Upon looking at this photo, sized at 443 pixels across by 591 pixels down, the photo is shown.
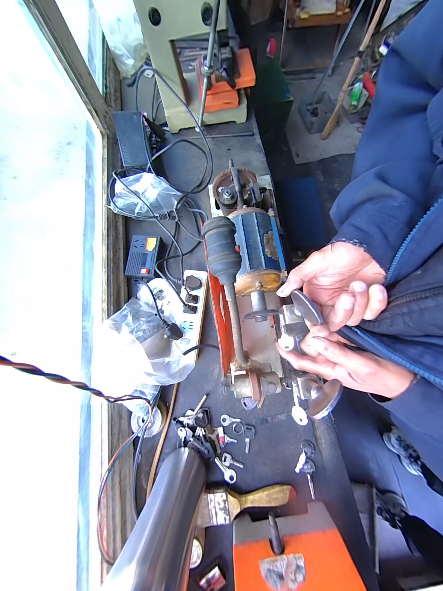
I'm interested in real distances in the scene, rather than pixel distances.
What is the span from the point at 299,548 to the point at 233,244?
1.416 feet

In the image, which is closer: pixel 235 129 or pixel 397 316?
pixel 397 316

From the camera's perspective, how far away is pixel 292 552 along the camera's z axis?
26.2 cm

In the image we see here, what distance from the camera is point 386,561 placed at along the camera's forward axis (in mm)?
803

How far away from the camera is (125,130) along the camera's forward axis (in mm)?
452

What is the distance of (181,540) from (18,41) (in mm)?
1908

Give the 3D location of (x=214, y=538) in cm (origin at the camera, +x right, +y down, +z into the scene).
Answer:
(-1.3, 42.2, 32.7)

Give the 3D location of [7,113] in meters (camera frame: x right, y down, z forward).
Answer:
(-1.271, -1.080, 1.117)

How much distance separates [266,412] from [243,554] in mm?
183

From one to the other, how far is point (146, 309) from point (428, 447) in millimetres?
457

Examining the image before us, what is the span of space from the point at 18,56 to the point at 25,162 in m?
0.528

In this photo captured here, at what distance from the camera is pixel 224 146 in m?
0.514

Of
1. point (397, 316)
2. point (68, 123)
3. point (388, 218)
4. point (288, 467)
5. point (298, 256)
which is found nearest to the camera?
point (397, 316)

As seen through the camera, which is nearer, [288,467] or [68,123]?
[288,467]

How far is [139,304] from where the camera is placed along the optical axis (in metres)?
0.401

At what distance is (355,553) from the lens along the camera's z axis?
328 mm

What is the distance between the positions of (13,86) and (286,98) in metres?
1.500

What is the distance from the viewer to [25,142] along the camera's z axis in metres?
1.221

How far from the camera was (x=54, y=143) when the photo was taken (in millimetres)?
1273

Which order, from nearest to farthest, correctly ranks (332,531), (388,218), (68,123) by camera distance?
(388,218)
(332,531)
(68,123)

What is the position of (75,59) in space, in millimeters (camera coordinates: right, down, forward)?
(-276, -447, 355)

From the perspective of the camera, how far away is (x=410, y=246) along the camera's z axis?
6.88 inches

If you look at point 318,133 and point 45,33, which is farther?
point 318,133
